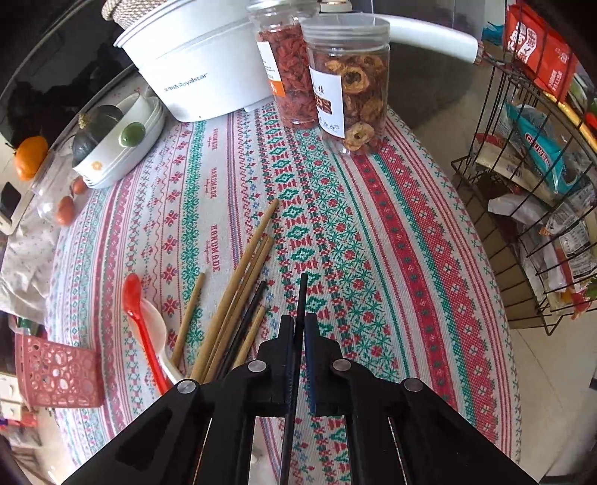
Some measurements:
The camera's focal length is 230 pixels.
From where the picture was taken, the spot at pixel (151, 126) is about 0.221 m away.
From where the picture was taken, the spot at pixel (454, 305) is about 0.124 m away.
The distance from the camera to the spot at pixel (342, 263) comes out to 0.152 m.
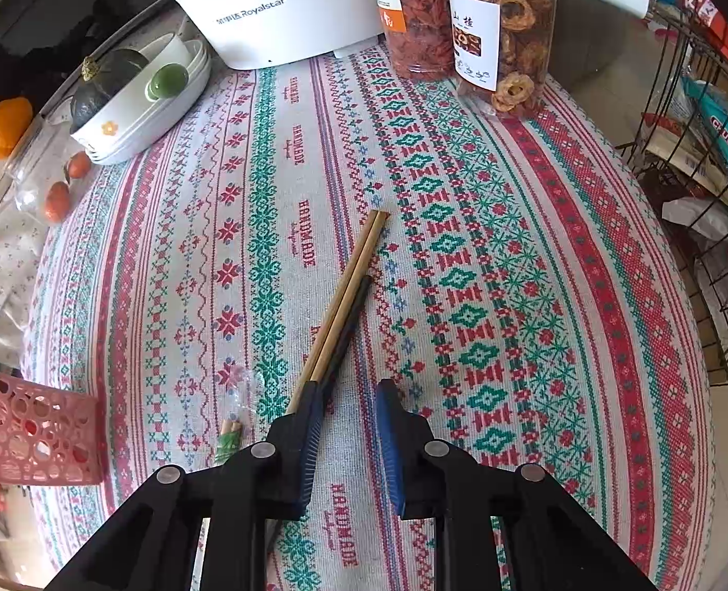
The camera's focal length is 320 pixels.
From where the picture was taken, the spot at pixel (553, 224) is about 0.133 m away.
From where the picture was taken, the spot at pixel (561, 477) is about 0.095 m away.
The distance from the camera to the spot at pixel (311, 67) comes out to 0.217 m.
